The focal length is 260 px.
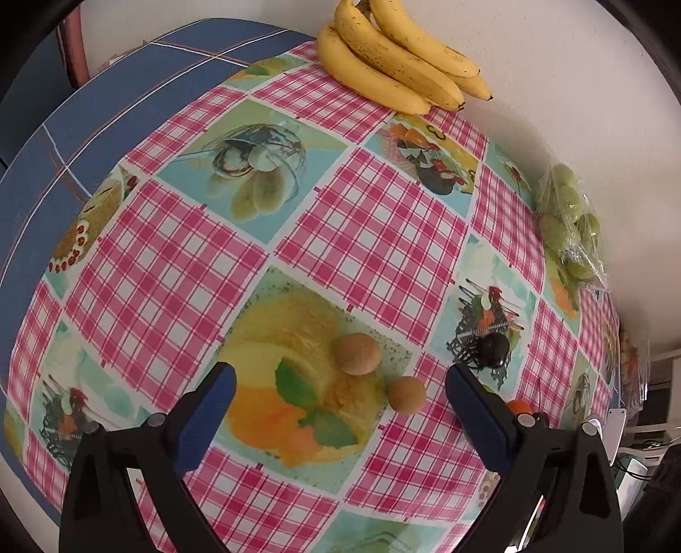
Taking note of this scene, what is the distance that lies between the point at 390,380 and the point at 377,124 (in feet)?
0.769

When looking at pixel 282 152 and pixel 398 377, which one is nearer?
pixel 398 377

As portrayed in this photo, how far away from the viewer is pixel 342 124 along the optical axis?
0.208 m

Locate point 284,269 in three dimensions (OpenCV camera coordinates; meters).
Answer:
(-0.035, -0.015, 0.165)

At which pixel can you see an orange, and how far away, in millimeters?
[519, 406], 164 millimeters

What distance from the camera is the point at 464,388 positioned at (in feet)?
0.291

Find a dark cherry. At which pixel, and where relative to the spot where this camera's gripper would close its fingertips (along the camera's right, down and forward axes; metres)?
(494,349), offset (0.120, 0.009, 0.043)

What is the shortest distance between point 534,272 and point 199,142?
360 mm

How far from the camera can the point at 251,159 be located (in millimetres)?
177

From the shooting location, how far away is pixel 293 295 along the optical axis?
0.533ft

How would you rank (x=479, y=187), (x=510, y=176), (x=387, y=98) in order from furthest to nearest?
(x=510, y=176) → (x=479, y=187) → (x=387, y=98)

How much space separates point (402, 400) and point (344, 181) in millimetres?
163

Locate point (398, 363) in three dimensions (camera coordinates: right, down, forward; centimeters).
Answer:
(4.0, 4.9, 17.1)

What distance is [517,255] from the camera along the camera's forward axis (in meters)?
0.231

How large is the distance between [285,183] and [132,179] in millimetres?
132

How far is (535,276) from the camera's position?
0.234 meters

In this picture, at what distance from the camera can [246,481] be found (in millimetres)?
125

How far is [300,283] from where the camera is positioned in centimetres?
16.5

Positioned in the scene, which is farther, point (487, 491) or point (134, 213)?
point (487, 491)
